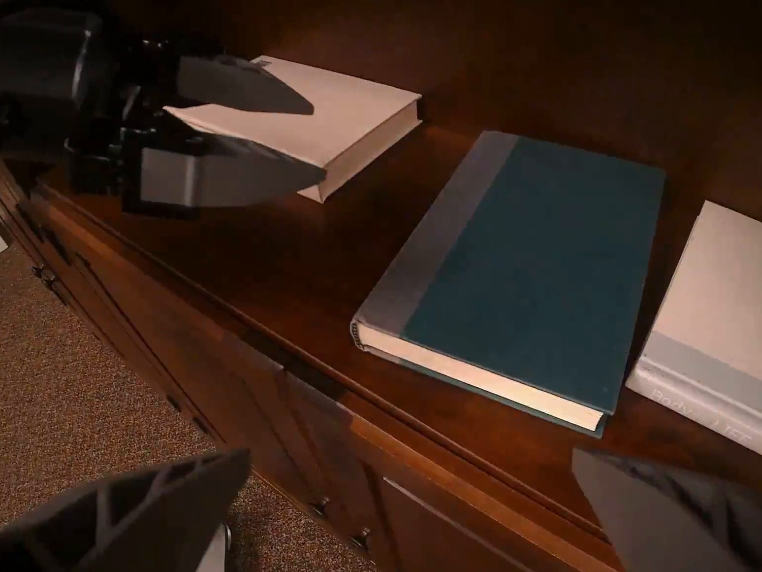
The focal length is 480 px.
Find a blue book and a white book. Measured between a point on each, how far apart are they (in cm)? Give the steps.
Blue book: at (508, 297), depth ≈ 29.9 cm
White book: at (360, 117), depth ≈ 44.2 cm
Gap across the image ≈ 20.9 cm
Depth gap = 44.2 − 29.9 = 14.3 cm
Total distance = √(gap across the image² + depth gap²) = √(20.9² + 14.3²) = 25.3 cm
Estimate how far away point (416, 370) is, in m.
0.304
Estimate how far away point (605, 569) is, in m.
0.240
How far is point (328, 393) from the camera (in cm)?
31.1
